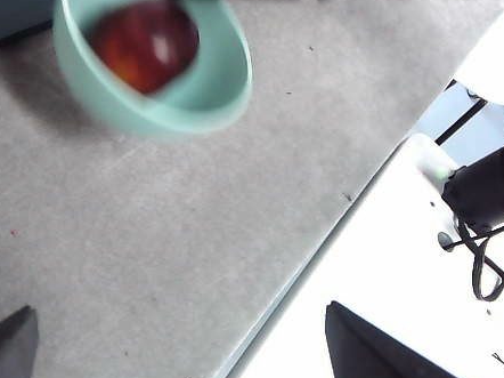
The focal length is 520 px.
<question>To protect a centred gripper from the plum, on which side should a bumper pad go, left or right?
Options: left | right</question>
<answer>left</answer>
<question>Where, right or left, would the plum be in a top-bottom flipped copy of the picture?
Options: left | right</question>
<answer>left</answer>
